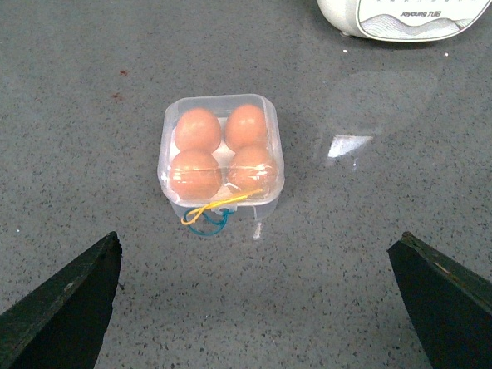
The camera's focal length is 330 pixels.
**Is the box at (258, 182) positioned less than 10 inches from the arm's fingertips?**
yes

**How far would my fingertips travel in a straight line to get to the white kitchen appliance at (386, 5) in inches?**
The separation between the fingertips and the white kitchen appliance at (386, 5) measures 15.7 inches.

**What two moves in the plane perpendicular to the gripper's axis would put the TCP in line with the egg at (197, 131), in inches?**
The alignment correction needed for the egg at (197, 131) in gripper coordinates is 1.3 inches to the left and 1.5 inches down.

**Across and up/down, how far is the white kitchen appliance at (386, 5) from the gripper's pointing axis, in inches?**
Aligning the claw with the white kitchen appliance at (386, 5) in the gripper's own frame takes 7.0 inches to the right and 1.9 inches up.

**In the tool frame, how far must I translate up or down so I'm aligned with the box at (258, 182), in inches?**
The up/down offset of the box at (258, 182) from the tool axis, in the gripper's own frame, is 2.5 inches down.

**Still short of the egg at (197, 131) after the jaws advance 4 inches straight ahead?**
yes

